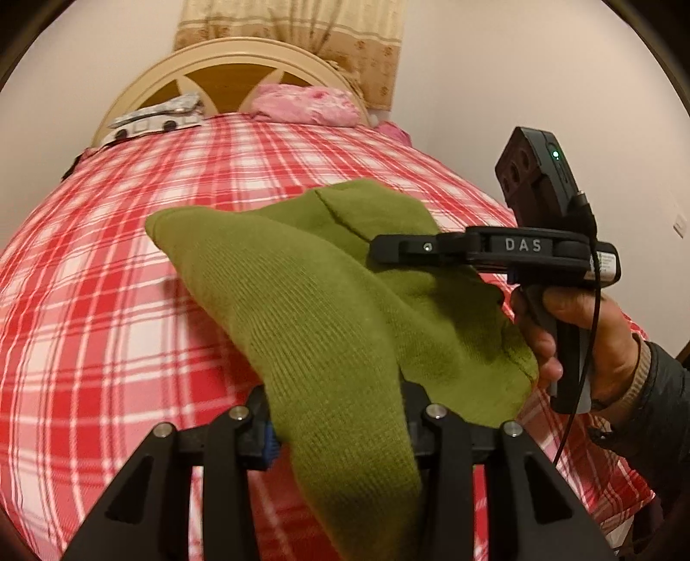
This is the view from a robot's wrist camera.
From this vantage point, how far off is the small olive-green knit garment at (311, 302)?
0.098 meters

need distance point (229, 404) to the pink pillow at (306, 103)
1.372 meters

Of point (213, 157) and the pink pillow at (306, 103), which sits deeper in the scene?
The pink pillow at (306, 103)

between the white patterned cloth at (155, 118) and point (411, 268) which is further from camera
The white patterned cloth at (155, 118)

